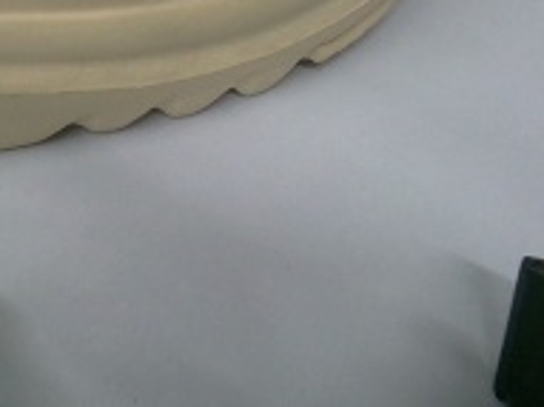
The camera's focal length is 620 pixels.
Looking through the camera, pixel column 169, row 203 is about 5 inches away.
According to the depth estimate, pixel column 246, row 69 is 5 inches from the camera.
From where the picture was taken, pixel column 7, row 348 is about 4 inches away.
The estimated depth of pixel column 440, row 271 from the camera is 5 inches.
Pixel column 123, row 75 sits 5 inches from the camera.
